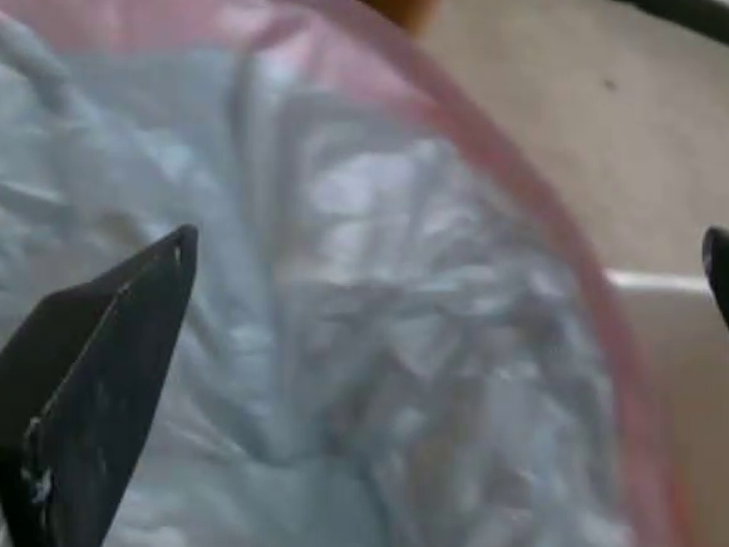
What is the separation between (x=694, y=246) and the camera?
0.771 meters

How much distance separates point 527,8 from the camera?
2.660 feet

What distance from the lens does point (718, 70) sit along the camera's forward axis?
0.978m

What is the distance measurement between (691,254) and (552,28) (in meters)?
0.290

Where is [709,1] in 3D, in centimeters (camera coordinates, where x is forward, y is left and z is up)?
(95.4, -56.3, 33.2)

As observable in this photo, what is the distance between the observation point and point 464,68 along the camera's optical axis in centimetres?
71.4

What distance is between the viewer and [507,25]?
777 millimetres

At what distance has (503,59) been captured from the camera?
29.30 inches

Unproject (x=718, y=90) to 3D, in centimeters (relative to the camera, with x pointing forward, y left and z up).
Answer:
(95.3, -57.4, 22.2)

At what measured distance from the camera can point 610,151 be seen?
30.29 inches

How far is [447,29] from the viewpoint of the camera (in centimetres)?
72.2
